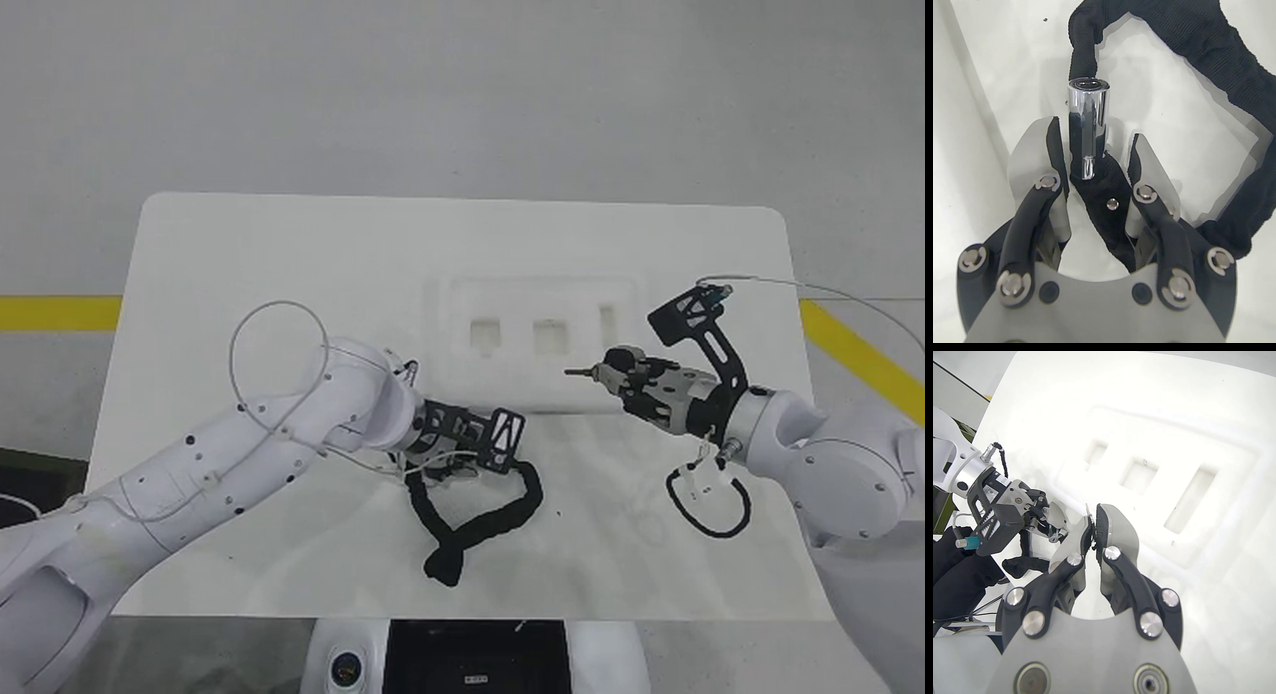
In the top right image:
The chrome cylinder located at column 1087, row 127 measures 1.7 centimeters across.
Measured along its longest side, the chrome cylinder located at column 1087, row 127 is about 5.1 centimeters.
